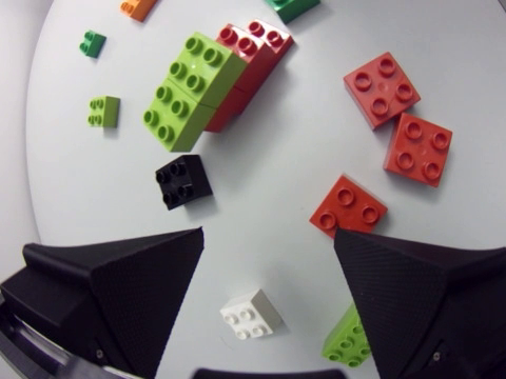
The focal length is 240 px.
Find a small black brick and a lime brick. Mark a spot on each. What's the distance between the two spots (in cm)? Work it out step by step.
Small black brick: at (183, 181), depth ≈ 15.6 cm
Lime brick: at (347, 339), depth ≈ 12.0 cm
Gap in the image plane ≈ 14.8 cm
Depth gap = 15.6 - 12.0 = 3.6 cm
Distance = √(gap in the image plane² + depth gap²) = √(14.8² + 3.6²) = 15.2 cm
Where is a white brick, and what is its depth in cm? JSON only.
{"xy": [252, 315], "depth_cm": 14.4}
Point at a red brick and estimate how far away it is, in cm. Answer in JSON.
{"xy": [348, 206], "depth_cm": 11.9}
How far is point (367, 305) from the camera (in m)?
0.077
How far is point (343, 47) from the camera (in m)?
0.130
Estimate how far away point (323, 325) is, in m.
0.148
